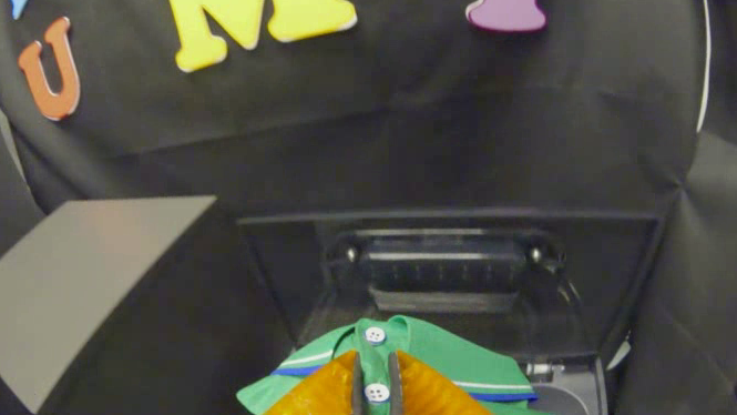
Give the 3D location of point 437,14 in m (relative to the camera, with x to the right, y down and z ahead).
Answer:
(0.109, -0.361, 0.495)

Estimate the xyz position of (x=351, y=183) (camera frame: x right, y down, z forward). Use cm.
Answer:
(-3.3, -5.5, 71.4)

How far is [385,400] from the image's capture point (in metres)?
0.10

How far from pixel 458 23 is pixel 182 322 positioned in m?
0.62

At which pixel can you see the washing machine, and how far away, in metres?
(587, 408), 0.250 metres

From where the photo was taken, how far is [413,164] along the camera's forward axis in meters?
0.67

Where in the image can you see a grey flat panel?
(72, 297)

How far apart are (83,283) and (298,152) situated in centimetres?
50.6

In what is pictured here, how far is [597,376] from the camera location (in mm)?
276

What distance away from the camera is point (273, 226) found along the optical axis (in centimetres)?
79.2

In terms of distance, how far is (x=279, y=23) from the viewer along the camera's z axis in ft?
1.70

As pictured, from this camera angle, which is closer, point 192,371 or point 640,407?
point 192,371

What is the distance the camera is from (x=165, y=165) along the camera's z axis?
722 millimetres

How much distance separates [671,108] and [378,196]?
0.61 metres

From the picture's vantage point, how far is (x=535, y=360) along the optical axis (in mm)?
311

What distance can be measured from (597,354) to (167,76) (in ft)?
2.84

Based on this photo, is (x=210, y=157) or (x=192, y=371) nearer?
(x=192, y=371)

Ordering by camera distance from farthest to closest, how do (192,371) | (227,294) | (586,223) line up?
(586,223)
(227,294)
(192,371)

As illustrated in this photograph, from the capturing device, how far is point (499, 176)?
666mm
